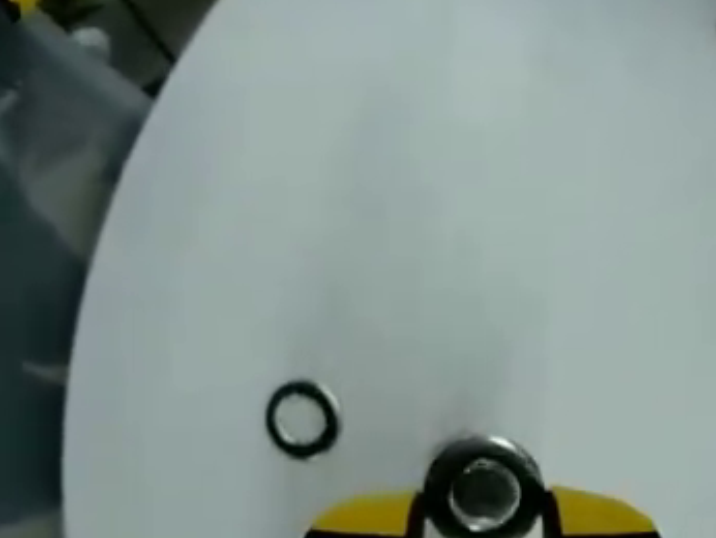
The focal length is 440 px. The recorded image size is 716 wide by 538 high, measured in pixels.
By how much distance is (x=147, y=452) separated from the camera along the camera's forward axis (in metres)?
0.193

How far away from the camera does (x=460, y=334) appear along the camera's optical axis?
0.187m

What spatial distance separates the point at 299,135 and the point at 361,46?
7.4cm

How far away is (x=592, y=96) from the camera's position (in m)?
0.219

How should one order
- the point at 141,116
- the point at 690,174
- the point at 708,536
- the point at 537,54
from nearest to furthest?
the point at 708,536, the point at 690,174, the point at 537,54, the point at 141,116

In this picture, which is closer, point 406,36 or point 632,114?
point 632,114

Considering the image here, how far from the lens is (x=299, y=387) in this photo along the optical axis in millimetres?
190

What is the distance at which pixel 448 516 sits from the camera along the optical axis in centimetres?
11.5

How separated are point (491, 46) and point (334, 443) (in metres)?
0.240

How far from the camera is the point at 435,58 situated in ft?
0.790

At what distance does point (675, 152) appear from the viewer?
200 millimetres

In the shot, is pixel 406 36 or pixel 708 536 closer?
pixel 708 536

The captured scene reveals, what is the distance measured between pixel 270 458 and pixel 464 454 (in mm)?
100

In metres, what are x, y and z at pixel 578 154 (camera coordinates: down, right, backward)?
(-0.064, 0.114, -0.208)

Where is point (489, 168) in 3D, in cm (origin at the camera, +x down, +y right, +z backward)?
(-5.2, 6.5, -21.1)

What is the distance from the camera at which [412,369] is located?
7.31 inches

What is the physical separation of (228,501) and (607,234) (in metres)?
0.225
